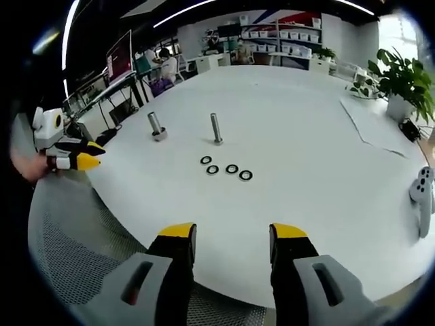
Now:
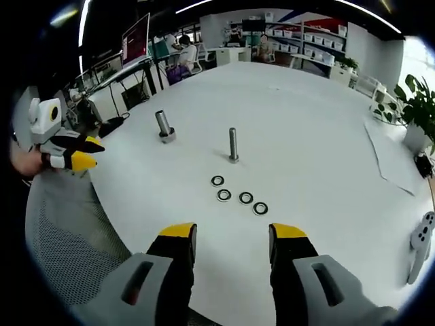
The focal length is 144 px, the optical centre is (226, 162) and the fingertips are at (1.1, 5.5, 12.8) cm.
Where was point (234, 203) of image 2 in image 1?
[222, 174]
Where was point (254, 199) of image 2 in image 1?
[239, 169]
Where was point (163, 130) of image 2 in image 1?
[155, 129]
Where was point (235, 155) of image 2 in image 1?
[219, 138]
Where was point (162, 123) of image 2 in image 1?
[154, 123]
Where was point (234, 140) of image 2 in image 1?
[216, 124]
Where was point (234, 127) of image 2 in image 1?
[215, 112]
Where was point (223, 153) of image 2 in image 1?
[209, 138]
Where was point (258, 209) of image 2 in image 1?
[244, 176]
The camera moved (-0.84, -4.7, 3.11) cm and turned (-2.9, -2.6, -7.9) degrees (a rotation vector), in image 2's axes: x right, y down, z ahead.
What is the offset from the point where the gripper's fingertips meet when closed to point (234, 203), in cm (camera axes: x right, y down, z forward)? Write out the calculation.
In image 1: (222, 174)
Lens distortion: small
Corrected for the turn = (222, 174) rotated by (2.9, 2.6, 7.9) degrees = (227, 166)
Parallax in y = 166 - 203 = -37 px
Pixels from centre = 166 - 162 = 4 px
Depth = (focal length * move down - pixels from centre * move ahead) / parallax = (144 * (-4.7) - 4 * 3.11) / (-37) = (-676.8 - 12.44) / (-37) = -689.24 / (-37) = 18.6 cm
Right of the camera = (x - centre x) * depth / focal length = (234 - 226) * 18.6 / 144 = 1.0 cm
Down from the camera = (y - centre y) * depth / focal length = (203 - 162) * 18.6 / 144 = 5.3 cm
From the fingertips = (right, down, depth) - fingertips = (1.0, 5.3, 18.6) - (1.1, 5.5, 12.8) = (-0.1, -0.2, 5.8) cm
Would the fingertips close on that exact spot? no
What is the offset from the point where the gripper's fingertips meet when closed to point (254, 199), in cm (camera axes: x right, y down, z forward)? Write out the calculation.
In image 1: (239, 169)
Lens distortion: small
Corrected for the turn = (239, 169) rotated by (2.9, 2.6, 7.9) degrees = (245, 164)
Parallax in y = 164 - 199 = -35 px
Pixels from centre = 164 - 162 = 2 px
Depth = (focal length * move down - pixels from centre * move ahead) / parallax = (144 * (-4.7) - 2 * 3.11) / (-35) = (-676.8 - 6.22) / (-35) = -683.02 / (-35) = 19.5 cm
Right of the camera = (x - centre x) * depth / focal length = (254 - 226) * 19.5 / 144 = 3.8 cm
Down from the camera = (y - centre y) * depth / focal length = (199 - 162) * 19.5 / 144 = 5.0 cm
From the fingertips = (right, down, depth) - fingertips = (3.8, 5.0, 19.5) - (1.1, 5.5, 12.8) = (2.7, -0.5, 6.7) cm
Would the fingertips close on that exact spot? no
